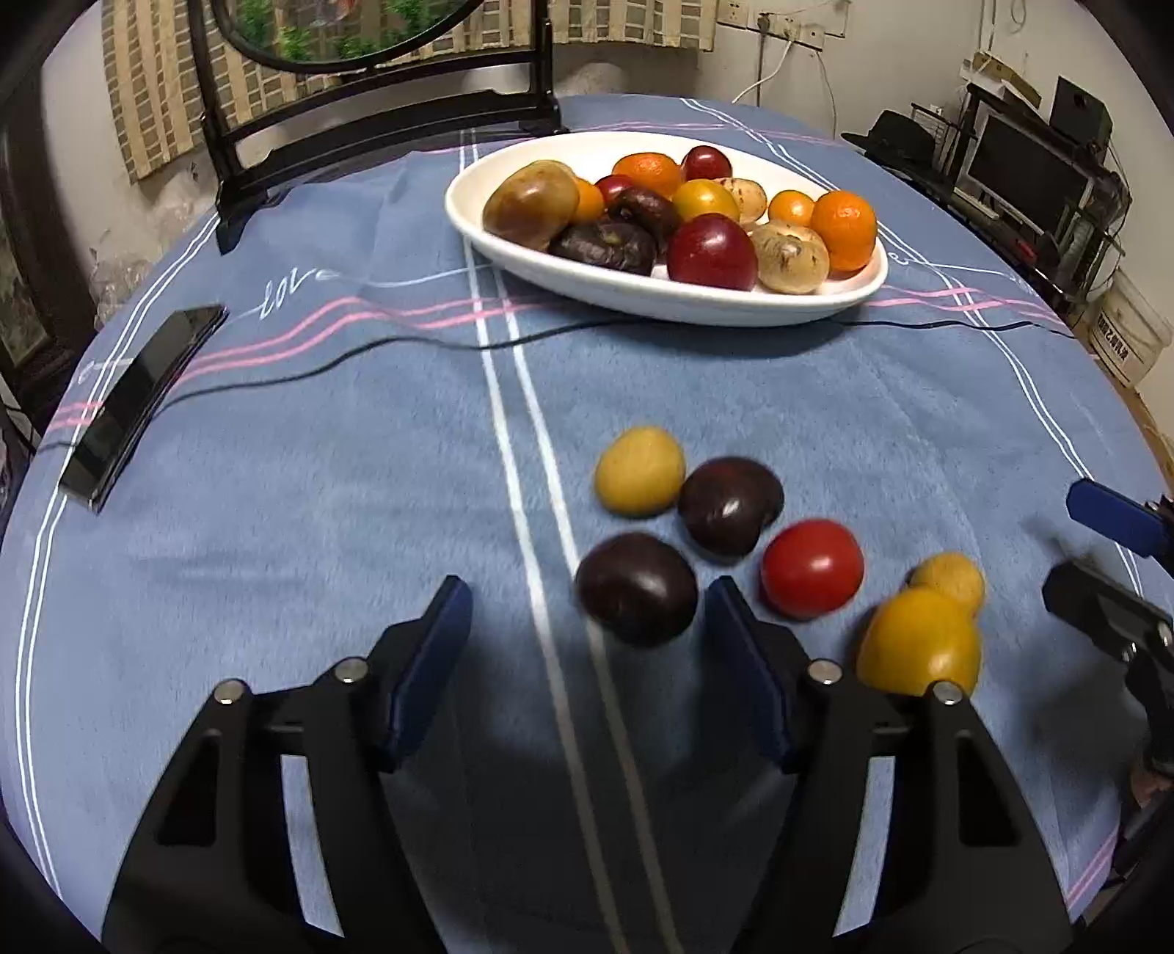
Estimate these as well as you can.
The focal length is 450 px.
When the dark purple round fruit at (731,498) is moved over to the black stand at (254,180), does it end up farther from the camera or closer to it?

farther

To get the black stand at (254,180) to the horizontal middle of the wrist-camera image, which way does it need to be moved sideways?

right

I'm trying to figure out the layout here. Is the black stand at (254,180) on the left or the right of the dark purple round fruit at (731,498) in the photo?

left

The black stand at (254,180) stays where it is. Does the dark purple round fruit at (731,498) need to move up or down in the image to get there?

up

